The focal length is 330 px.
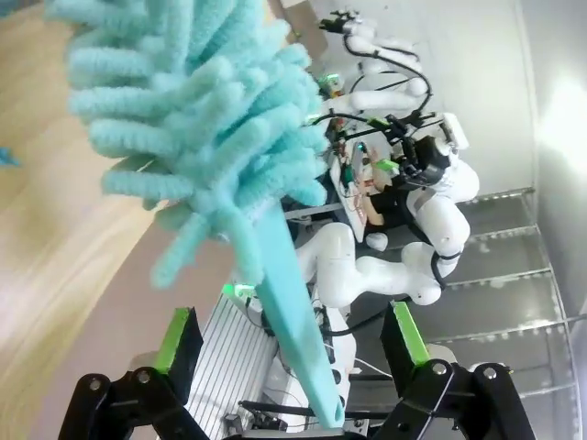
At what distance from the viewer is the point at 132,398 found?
0.085 m

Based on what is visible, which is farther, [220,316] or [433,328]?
[433,328]

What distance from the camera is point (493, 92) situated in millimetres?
2852

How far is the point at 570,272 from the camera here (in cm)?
248.7

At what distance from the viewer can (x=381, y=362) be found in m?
2.873

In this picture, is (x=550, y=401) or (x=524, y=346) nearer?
(x=550, y=401)

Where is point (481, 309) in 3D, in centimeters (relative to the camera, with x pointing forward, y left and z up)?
(281.2, -180.6, -81.2)

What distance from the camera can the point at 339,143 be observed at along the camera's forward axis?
2231 mm

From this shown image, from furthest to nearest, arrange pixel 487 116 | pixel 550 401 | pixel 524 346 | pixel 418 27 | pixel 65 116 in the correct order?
pixel 487 116, pixel 418 27, pixel 524 346, pixel 550 401, pixel 65 116

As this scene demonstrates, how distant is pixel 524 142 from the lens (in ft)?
10.194

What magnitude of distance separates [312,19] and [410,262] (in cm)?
203.5

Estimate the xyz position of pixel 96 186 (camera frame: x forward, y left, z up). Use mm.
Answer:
(196, 134, 26)

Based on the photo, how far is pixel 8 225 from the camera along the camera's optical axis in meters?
0.135

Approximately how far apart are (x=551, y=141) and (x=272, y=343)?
3.391m

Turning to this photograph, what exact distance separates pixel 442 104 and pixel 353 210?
1.894m

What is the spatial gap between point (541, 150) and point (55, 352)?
4182 millimetres

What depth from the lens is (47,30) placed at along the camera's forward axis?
0.505 feet
